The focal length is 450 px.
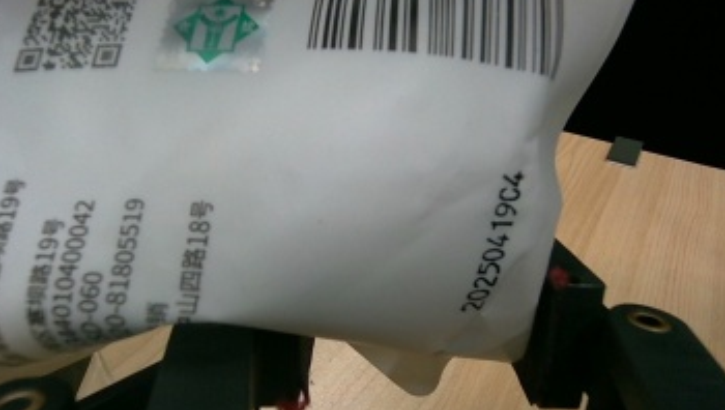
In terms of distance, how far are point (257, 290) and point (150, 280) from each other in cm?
1.4

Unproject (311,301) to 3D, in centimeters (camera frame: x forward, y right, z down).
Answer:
(5.8, -0.7, 1.2)

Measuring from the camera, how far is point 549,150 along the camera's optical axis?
61mm

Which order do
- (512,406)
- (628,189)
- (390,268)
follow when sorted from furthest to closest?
1. (628,189)
2. (512,406)
3. (390,268)

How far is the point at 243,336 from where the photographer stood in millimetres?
62

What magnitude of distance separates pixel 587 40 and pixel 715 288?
235mm

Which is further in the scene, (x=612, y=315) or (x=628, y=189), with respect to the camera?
(x=628, y=189)

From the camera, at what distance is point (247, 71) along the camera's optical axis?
58 mm

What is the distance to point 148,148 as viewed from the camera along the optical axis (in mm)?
57

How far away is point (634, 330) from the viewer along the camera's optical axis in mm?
65

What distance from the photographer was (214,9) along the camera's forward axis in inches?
2.40

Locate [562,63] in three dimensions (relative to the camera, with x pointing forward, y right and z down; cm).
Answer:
(5.9, 2.6, -1.8)

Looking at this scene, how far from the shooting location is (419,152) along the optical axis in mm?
55

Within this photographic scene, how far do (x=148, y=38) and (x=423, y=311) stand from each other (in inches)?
2.05

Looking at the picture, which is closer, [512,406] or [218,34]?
[218,34]

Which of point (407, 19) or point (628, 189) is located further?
point (628, 189)

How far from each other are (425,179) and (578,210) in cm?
26.5

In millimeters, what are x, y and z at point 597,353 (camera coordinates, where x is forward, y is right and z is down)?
(69, 37, 23)

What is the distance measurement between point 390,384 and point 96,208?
151 mm

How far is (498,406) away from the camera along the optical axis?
0.567 feet

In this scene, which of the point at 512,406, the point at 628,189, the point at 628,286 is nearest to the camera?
the point at 512,406

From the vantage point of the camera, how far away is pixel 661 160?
340mm
